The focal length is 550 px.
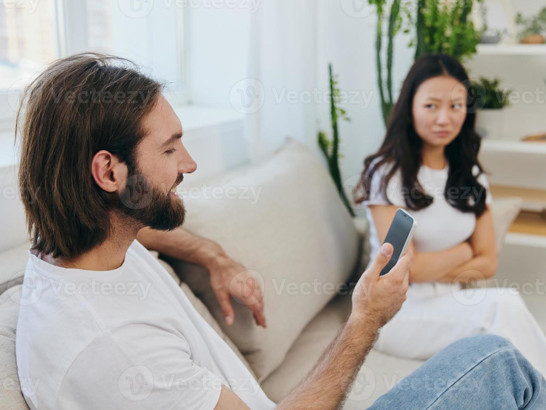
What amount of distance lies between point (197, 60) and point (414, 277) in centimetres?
126

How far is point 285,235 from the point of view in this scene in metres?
1.46

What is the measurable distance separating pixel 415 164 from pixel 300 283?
53cm

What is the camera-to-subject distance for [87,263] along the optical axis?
0.84 meters

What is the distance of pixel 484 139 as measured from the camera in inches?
84.7

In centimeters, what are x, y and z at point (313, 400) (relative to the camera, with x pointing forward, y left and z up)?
(84, -6, -30)

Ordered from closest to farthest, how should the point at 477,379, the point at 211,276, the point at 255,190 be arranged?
1. the point at 477,379
2. the point at 211,276
3. the point at 255,190

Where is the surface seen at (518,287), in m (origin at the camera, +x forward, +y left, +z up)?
(2.57, -1.15, -0.39)

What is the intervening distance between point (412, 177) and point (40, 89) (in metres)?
1.10

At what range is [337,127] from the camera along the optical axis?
7.42 ft

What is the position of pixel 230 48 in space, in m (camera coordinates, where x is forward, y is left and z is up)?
(2.14, 0.17, 0.61)

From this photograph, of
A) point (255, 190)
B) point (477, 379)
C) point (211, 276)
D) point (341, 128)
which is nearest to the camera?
point (477, 379)

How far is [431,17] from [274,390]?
57.6 inches

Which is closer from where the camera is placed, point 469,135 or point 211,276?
point 211,276

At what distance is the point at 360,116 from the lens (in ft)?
8.35

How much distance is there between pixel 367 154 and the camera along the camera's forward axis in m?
2.57

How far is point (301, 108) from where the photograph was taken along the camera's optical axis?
215 cm

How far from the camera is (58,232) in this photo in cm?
81

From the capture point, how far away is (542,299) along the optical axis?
7.93 ft

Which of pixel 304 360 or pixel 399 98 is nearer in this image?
pixel 304 360

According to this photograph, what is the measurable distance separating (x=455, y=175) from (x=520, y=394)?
81cm

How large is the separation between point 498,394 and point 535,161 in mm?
1666
